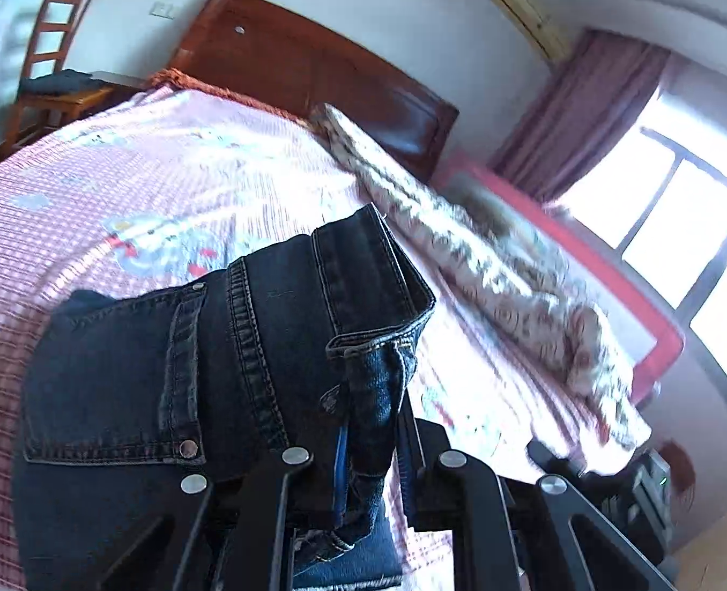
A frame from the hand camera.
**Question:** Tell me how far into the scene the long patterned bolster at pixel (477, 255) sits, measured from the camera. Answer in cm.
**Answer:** About 90.6 cm.

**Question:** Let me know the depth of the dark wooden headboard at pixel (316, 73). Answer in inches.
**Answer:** Close to 60.8 in.

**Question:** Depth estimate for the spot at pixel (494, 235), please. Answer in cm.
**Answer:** 163.3 cm from the camera.

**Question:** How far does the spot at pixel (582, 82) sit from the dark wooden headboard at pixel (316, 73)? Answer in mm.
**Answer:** approx 2027 mm

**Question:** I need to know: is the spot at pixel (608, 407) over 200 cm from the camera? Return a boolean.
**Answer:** false

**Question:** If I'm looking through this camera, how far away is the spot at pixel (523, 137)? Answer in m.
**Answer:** Roughly 2.202 m.

